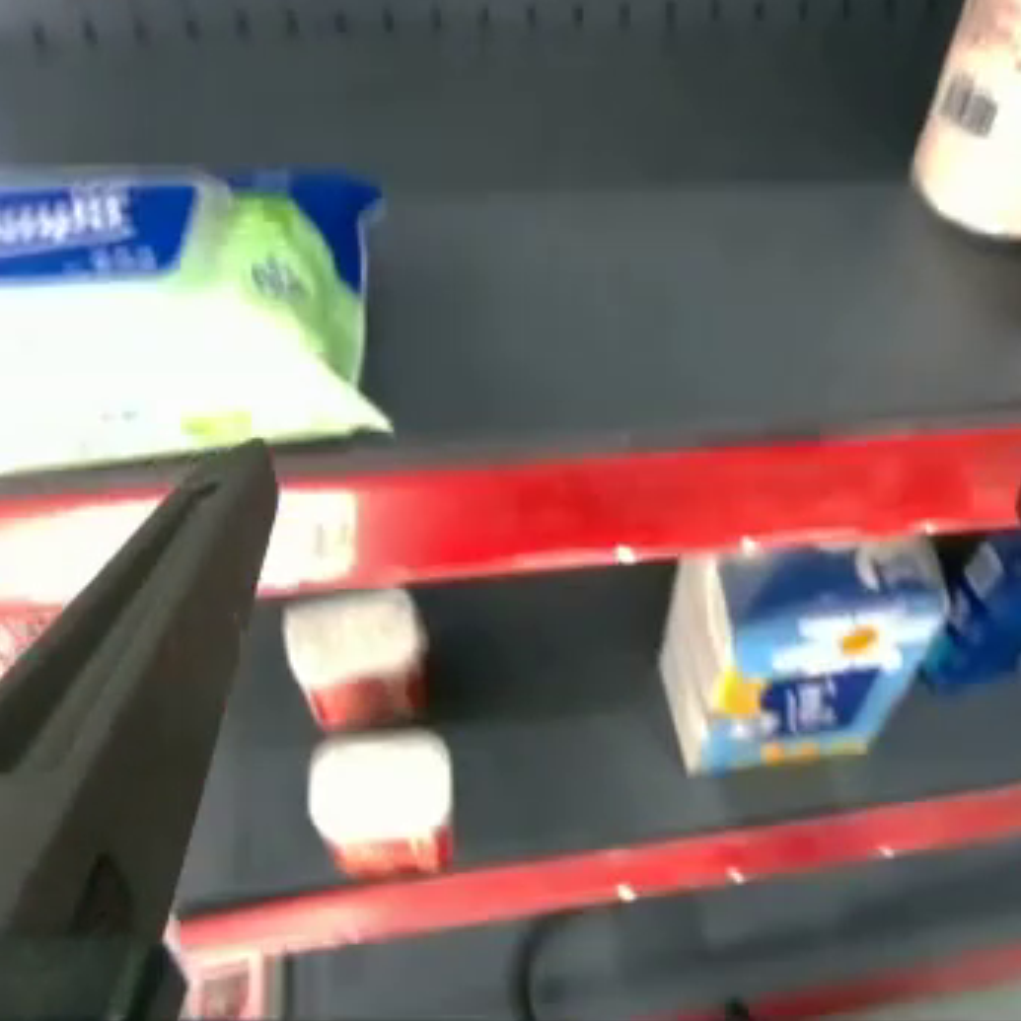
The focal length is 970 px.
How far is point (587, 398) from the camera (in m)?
0.368
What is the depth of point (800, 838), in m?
0.694
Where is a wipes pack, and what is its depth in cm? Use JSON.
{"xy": [45, 324], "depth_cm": 28.0}
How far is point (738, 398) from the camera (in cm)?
36.9
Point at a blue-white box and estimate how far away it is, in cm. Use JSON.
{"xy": [803, 625], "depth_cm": 54.8}
